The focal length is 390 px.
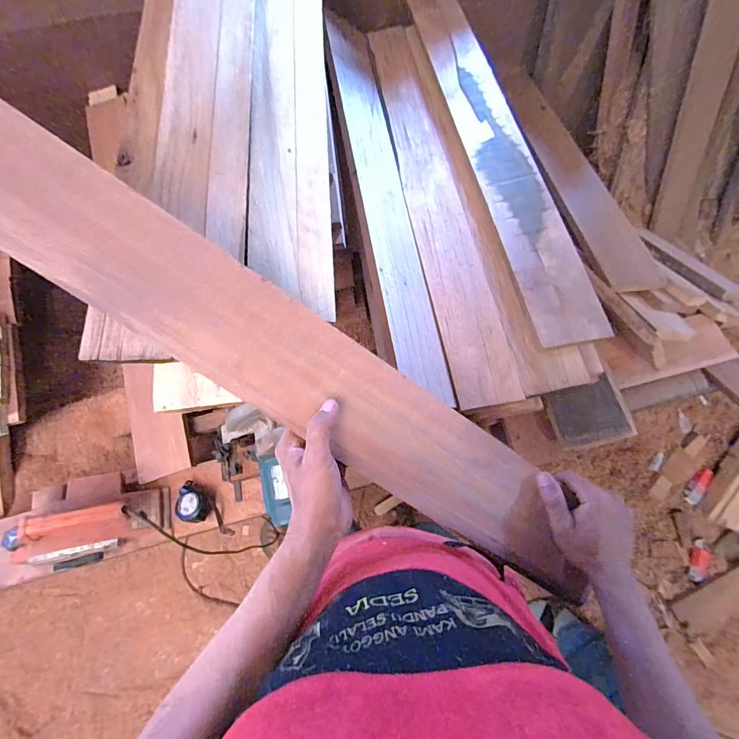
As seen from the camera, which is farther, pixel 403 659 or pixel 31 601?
pixel 31 601

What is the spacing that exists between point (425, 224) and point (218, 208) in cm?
42.0

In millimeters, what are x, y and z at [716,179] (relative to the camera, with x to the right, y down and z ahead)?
(1161, -636, 1317)

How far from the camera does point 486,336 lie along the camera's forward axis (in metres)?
0.667

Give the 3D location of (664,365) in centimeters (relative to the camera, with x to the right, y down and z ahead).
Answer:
(56.8, -0.8, 76.1)

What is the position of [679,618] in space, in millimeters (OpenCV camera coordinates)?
(1077, 863, 1387)

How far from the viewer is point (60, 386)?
1.045 m

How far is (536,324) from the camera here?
25.51 inches

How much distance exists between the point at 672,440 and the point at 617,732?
1569 mm

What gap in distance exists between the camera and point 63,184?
35.2 cm

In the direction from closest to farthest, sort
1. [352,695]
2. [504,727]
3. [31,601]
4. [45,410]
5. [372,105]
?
[504,727] → [352,695] → [372,105] → [45,410] → [31,601]

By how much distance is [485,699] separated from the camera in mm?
216

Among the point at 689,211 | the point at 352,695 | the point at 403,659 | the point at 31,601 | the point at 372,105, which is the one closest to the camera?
the point at 352,695

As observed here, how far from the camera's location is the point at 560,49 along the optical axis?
1268 mm

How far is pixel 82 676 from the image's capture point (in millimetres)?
1372

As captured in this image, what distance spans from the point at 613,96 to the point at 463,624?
146.3 centimetres

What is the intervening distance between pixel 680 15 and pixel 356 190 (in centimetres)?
89.5

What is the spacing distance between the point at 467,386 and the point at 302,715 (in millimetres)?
502

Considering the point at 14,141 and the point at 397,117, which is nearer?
the point at 14,141

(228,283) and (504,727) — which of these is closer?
(504,727)

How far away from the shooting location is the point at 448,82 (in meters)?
0.877

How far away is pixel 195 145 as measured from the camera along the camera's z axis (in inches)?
19.53

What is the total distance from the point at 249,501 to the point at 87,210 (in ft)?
1.876
